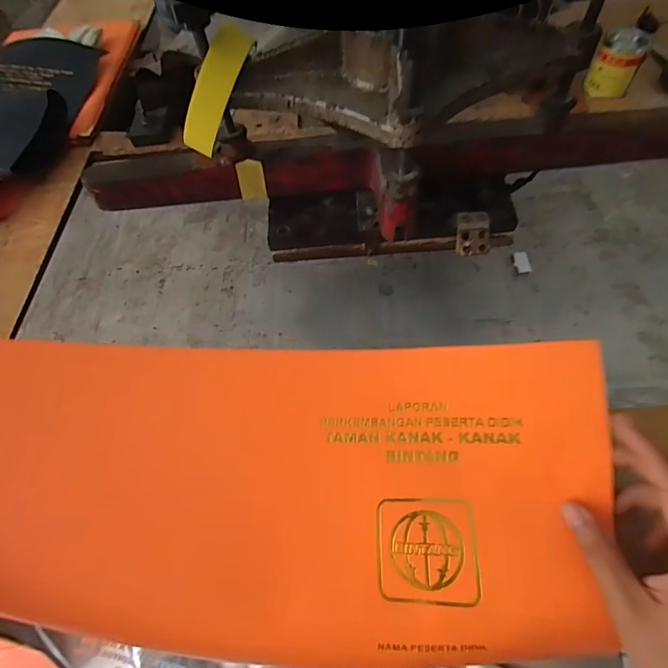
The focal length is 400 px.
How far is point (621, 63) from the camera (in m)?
0.496
